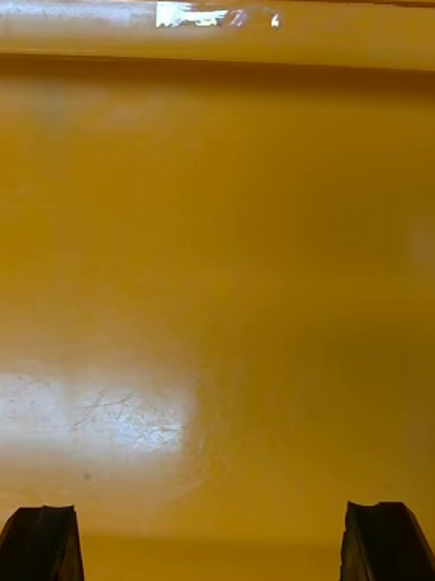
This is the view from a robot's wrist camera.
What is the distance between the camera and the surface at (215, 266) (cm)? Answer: Estimated at 24.0 cm.
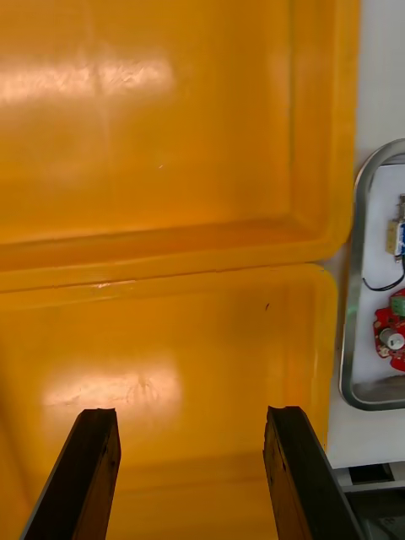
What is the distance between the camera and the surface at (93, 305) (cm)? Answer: Estimated at 31.1 cm.
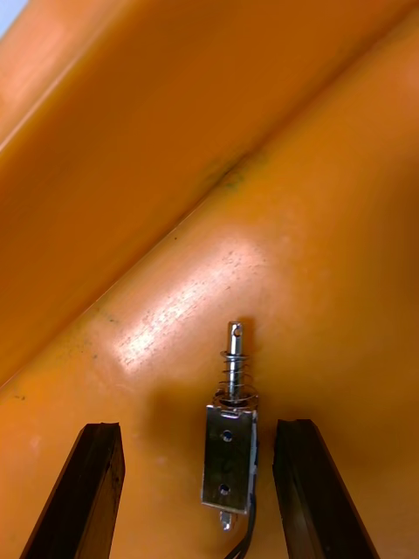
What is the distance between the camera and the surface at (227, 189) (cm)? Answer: Estimated at 10.9 cm.
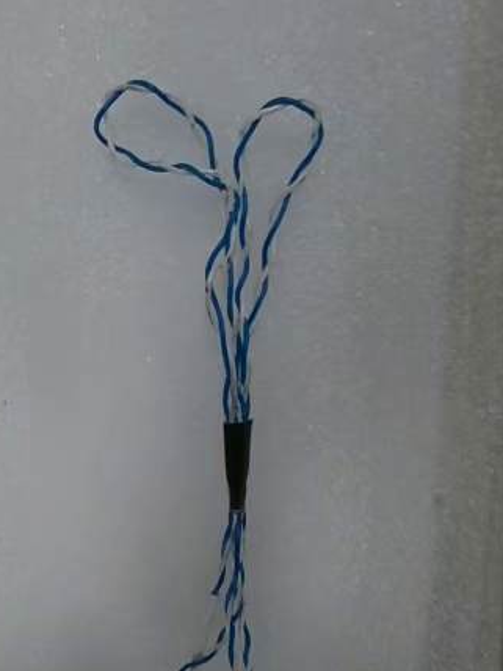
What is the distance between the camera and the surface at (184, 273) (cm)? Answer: Estimated at 14.0 cm.
